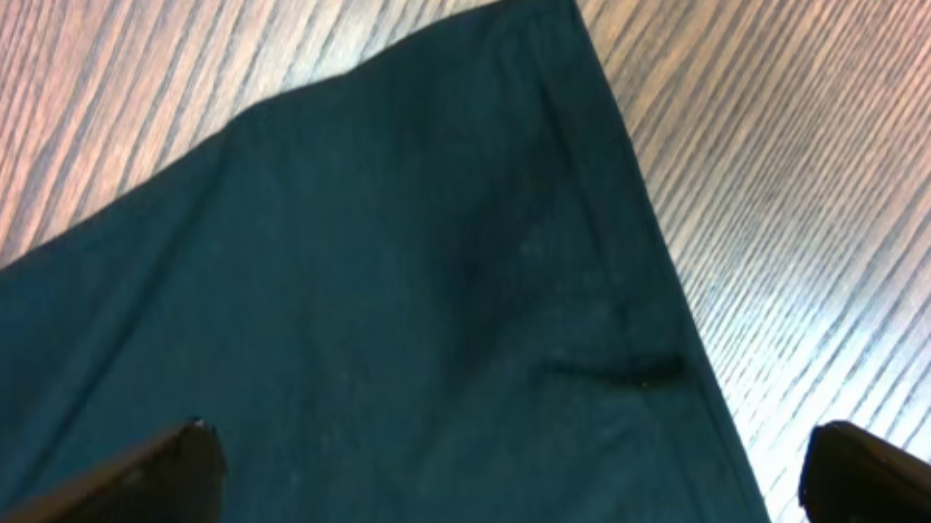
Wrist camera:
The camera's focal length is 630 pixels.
The black fabric at [377, 287] lies to the gripper's left.
For the fingertips to be even with the black fabric at [377, 287], the arm must advance 128 millimetres.
